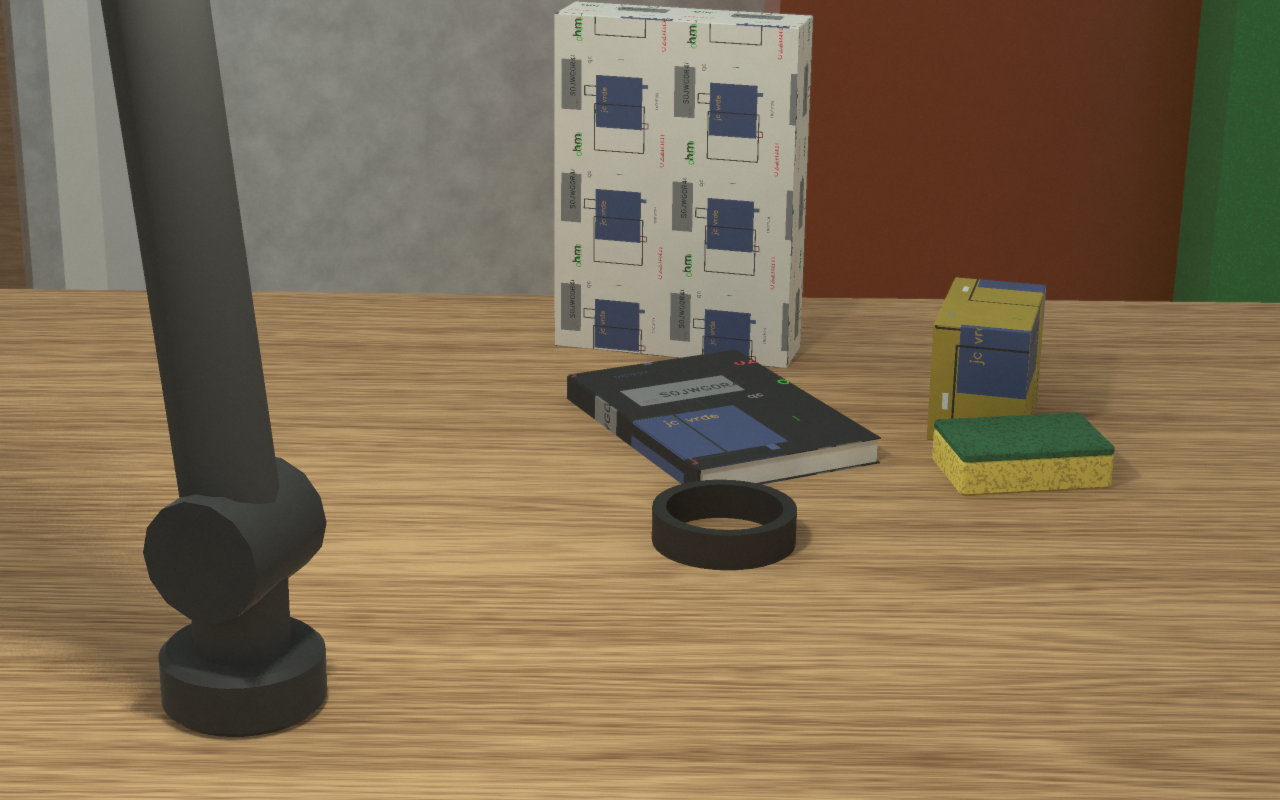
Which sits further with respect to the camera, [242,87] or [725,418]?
[242,87]

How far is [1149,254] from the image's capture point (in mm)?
3760

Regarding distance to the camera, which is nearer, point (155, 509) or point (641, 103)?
point (155, 509)

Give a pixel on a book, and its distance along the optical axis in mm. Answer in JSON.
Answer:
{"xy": [721, 419], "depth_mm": 1618}

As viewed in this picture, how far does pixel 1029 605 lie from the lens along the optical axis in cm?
137.4

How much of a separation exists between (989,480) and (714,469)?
18.8 cm

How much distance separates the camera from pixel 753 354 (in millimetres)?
1788

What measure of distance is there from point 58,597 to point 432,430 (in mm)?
357

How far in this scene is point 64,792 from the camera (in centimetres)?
114.8

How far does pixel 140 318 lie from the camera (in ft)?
6.186

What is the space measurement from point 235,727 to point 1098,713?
472 mm

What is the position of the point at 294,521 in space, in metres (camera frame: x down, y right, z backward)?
(0.065, -0.185, -1.202)

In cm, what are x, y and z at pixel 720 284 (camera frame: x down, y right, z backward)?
(-9.1, 6.4, -177.5)

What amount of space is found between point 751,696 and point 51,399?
69.2 cm

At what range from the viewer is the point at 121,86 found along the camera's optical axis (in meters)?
1.118

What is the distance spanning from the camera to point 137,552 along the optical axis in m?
1.432

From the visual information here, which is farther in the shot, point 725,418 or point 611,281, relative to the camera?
point 611,281

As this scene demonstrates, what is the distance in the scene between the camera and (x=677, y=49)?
1.722 m
